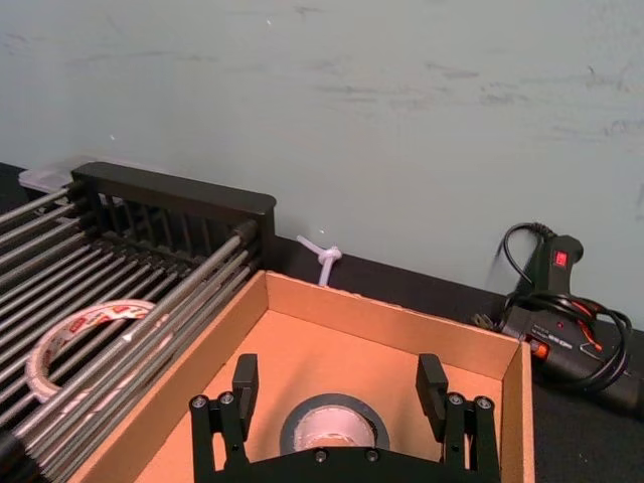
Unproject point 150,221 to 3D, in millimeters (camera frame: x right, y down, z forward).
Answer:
(-162, -24, 368)

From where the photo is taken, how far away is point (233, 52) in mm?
362

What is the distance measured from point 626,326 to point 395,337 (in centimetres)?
15.0

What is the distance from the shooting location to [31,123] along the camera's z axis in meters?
0.555

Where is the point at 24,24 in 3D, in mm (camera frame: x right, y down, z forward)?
(-354, -263, 465)

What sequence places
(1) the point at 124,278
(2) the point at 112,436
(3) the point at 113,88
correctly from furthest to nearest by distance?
(3) the point at 113,88 > (1) the point at 124,278 > (2) the point at 112,436

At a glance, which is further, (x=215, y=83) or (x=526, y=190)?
(x=215, y=83)

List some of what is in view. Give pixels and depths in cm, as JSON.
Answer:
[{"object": "silver tape", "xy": [332, 428], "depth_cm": 23.5}, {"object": "brown box", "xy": [382, 324], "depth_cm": 29.3}]

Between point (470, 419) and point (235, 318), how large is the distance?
0.594 ft

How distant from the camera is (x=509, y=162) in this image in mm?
306

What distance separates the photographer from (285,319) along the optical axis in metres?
0.326

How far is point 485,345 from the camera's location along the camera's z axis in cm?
26.6

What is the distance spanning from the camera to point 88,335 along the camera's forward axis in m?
0.302

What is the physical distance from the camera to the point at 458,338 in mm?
272

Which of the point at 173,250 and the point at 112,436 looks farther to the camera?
the point at 173,250

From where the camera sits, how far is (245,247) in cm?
30.1

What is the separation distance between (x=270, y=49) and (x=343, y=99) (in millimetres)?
79

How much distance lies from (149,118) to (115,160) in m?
0.099
